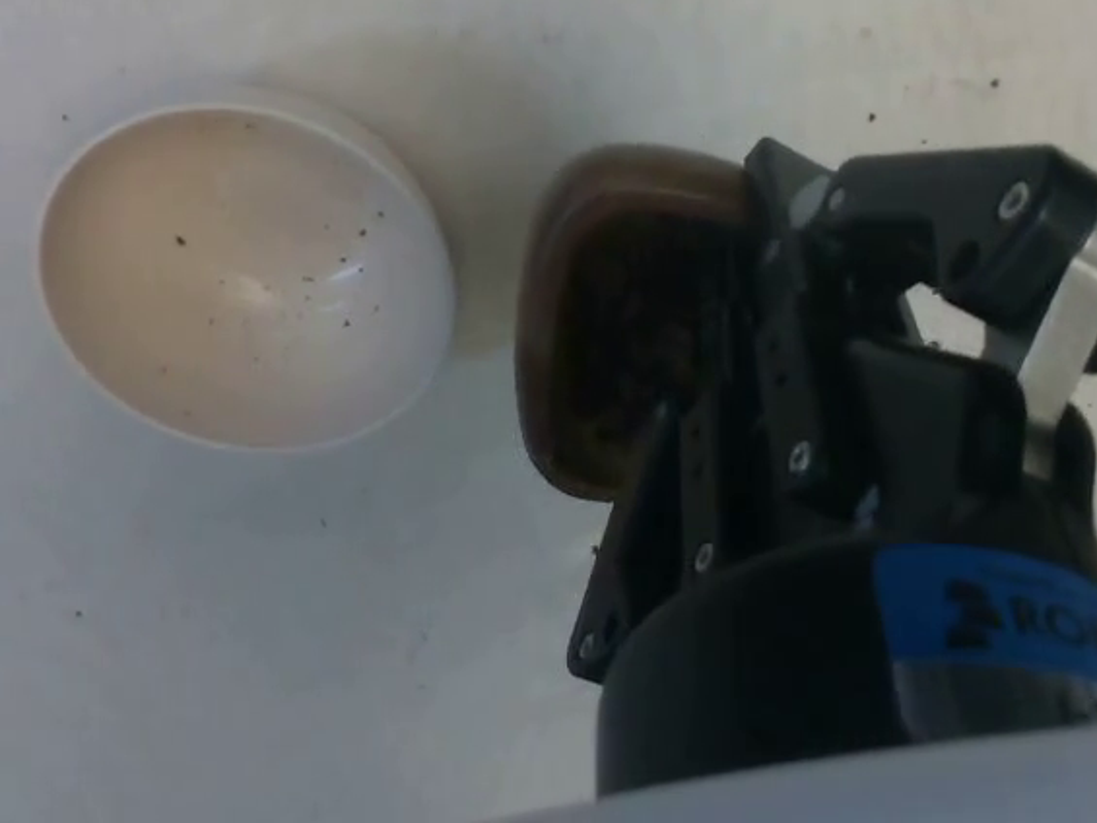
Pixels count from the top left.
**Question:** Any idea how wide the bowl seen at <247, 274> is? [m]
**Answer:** Roughly 0.115 m.

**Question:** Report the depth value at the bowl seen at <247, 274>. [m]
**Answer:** Roughly 0.398 m.

